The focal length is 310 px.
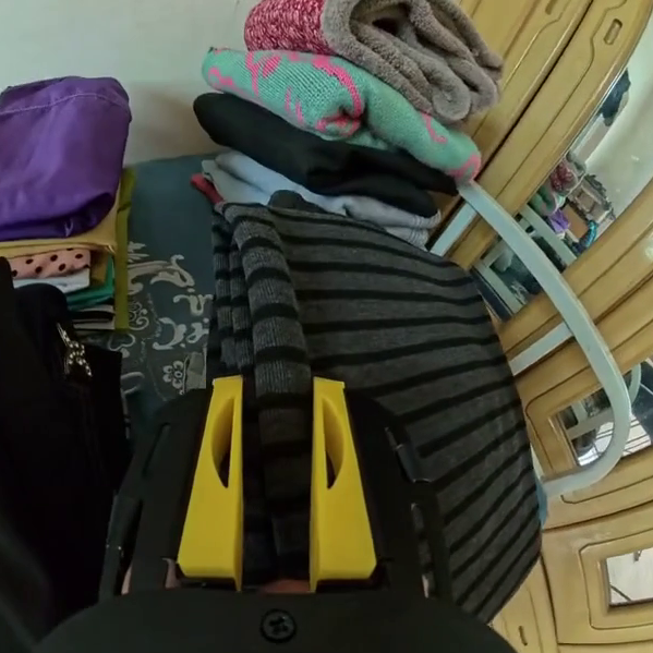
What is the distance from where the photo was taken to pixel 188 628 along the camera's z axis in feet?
0.100

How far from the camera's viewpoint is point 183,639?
2.8 cm

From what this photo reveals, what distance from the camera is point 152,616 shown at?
0.030m

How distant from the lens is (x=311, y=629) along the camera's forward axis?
35mm

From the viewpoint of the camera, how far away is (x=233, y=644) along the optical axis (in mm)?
30

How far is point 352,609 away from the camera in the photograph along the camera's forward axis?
0.127 ft

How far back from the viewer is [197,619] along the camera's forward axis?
32mm

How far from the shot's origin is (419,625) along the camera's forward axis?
0.120 feet
